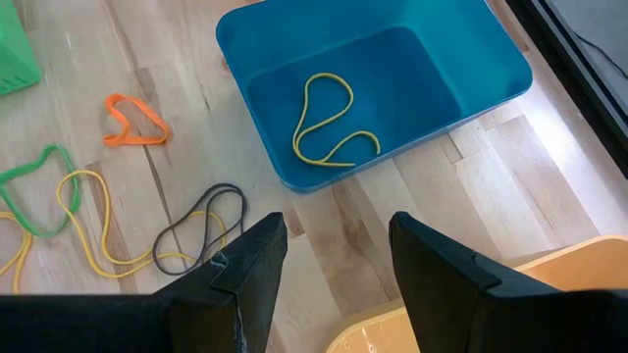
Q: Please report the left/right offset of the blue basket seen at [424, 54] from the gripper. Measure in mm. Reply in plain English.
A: To be in line with the blue basket seen at [424, 54], the fingertips should slide 89 mm right.
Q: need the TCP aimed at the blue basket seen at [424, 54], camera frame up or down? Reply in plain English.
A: Per the wrist feed, pointing the jaws at the blue basket seen at [424, 54] needs a move up.
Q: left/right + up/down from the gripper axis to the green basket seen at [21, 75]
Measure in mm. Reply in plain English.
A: Relative to where the gripper currently aims, the green basket seen at [21, 75] lies 224 mm left and 42 mm up.
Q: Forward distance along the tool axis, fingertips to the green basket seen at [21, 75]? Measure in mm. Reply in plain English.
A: Along the gripper's pointing direction, the green basket seen at [21, 75] lies ahead of the fingertips by 146 mm.
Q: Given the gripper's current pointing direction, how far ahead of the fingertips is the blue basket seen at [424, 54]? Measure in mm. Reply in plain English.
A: Measured along the approach axis, the fingertips are short of the blue basket seen at [424, 54] by 208 mm.
